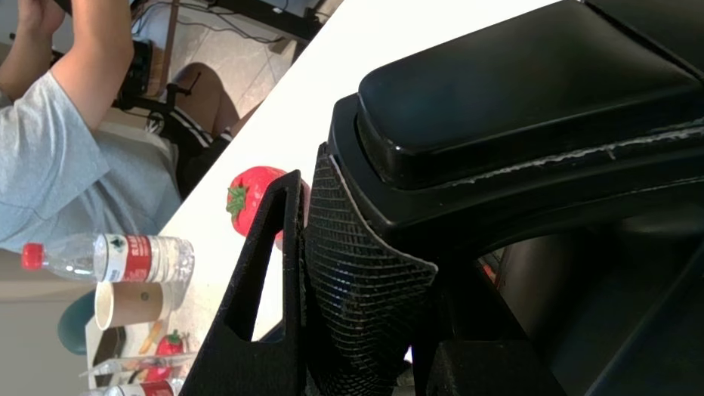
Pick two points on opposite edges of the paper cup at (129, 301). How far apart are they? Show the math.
Real size ≈ 9.9 cm
Edges: (95, 307), (163, 296)
Size in the image = √((163 - 95)² + (307 - 296)²) = 69 px
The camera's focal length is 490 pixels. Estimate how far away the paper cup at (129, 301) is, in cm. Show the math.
Distance from the camera = focal length · real size / size in the image = 490 · 9.9 / 69 = 70.3 cm
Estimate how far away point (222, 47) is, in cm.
227.0
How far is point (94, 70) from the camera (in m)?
0.773
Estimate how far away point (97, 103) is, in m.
0.804
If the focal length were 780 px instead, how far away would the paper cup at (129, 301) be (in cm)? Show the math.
Distance from the camera = focal length · real size / size in the image = 780 · 9.9 / 69 = 111.9 cm
